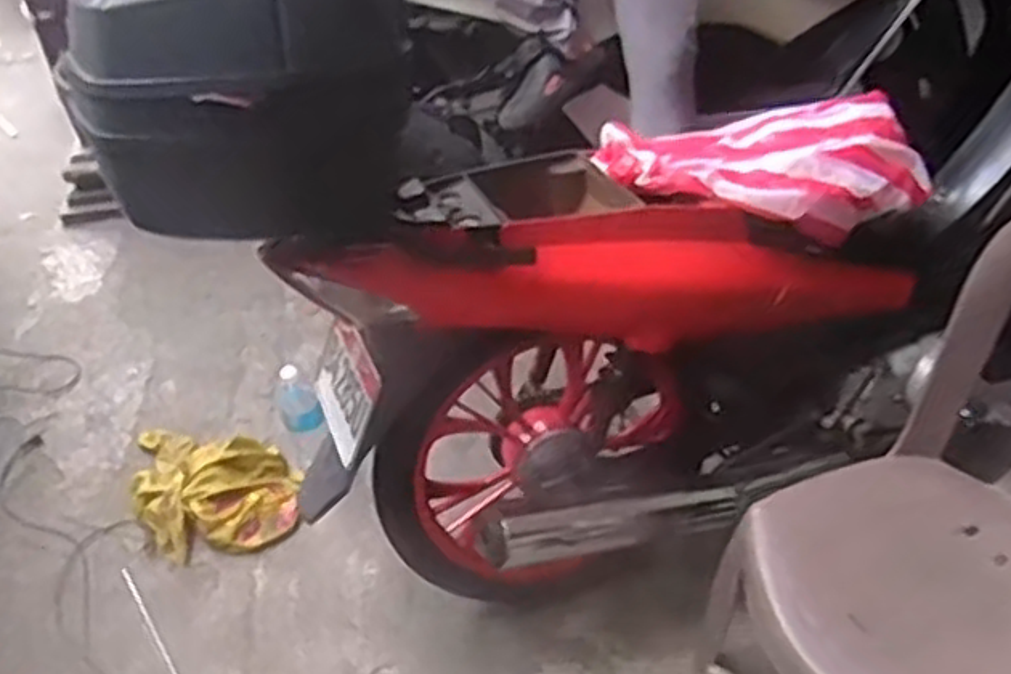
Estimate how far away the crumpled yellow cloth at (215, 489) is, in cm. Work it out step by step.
Edges: (129, 490), (299, 490)
Real size ≈ 32.8 cm
Apparent size = 299 − 129 = 170 px
Focal length ≈ 960 px
Distance = focal length × real size / apparent size = 960 × 32.8 / 170 = 185.2 cm
